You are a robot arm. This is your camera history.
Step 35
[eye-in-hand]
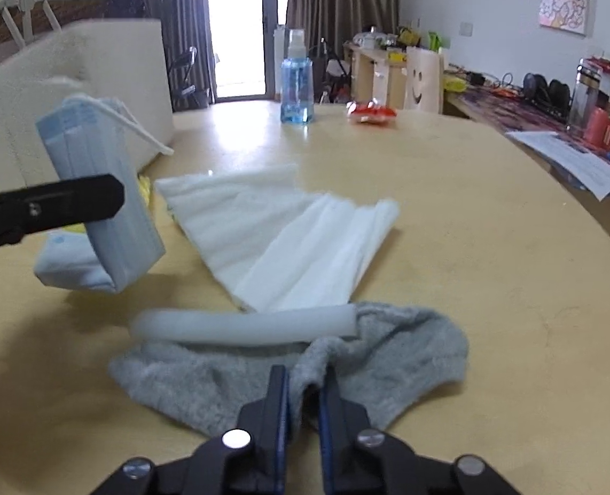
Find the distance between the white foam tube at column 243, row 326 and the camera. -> Depth: 141 millimetres.
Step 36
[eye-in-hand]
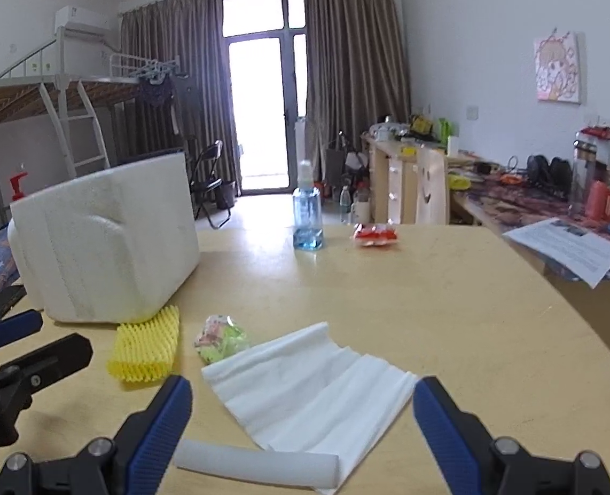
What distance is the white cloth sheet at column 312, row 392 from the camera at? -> Roughly 215 millimetres from the viewpoint.
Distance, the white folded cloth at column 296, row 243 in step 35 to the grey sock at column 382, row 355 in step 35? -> 79 millimetres or so.
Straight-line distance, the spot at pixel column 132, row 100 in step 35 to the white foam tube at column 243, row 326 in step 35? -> Around 250 millimetres.
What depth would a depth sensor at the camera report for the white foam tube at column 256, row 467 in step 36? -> I'd estimate 164 millimetres.
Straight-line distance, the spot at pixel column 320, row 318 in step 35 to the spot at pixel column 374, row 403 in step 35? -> I'd say 45 millimetres.
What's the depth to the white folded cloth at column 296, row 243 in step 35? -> Roughly 184 millimetres from the viewpoint.
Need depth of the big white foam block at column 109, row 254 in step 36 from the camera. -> Roughly 277 millimetres from the viewpoint.
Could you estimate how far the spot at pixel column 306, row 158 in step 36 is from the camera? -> I'd estimate 3631 millimetres.
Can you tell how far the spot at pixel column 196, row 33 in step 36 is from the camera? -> I'd say 3036 millimetres.
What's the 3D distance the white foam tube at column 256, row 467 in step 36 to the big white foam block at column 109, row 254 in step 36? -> I'd say 235 millimetres.
